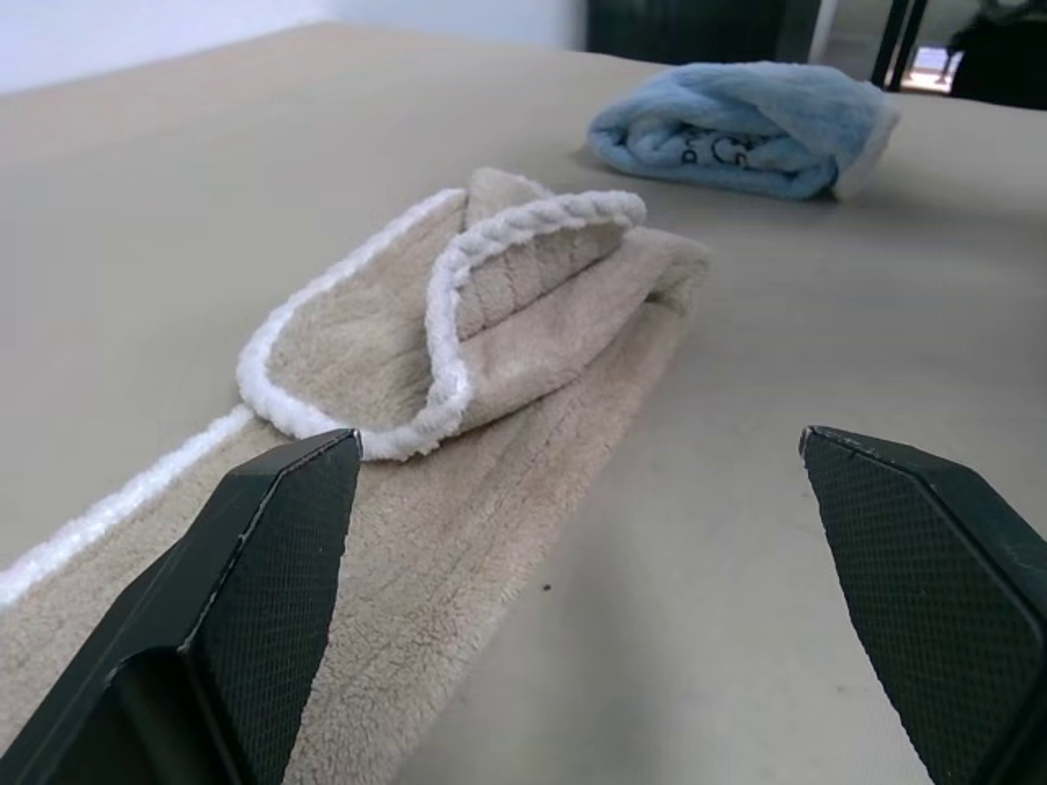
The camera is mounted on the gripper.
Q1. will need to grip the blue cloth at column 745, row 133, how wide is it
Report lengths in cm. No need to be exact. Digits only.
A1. 7

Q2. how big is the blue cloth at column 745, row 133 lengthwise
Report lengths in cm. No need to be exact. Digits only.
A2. 15

